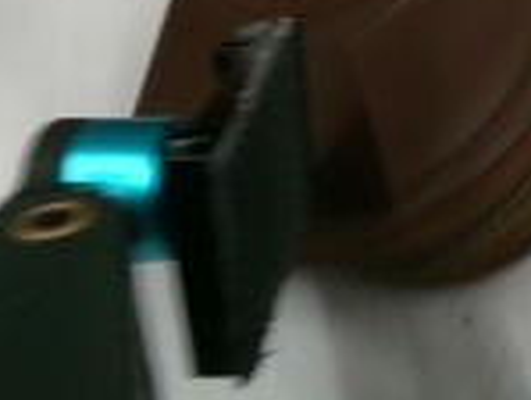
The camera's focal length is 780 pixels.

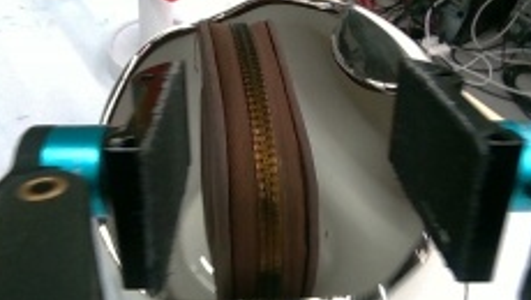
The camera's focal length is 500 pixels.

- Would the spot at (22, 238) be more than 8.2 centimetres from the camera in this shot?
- No
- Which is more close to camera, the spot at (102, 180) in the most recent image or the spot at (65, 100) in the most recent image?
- The spot at (102, 180) in the most recent image
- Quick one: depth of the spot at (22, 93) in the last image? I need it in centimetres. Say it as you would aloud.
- Twenty-eight centimetres
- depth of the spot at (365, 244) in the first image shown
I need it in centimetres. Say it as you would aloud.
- Twelve centimetres
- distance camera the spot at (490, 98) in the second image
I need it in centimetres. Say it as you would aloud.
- One hundred thirty-three centimetres
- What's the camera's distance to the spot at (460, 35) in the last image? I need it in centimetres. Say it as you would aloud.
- One hundred forty-three centimetres
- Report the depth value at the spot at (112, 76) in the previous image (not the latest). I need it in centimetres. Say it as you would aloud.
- Nineteen centimetres
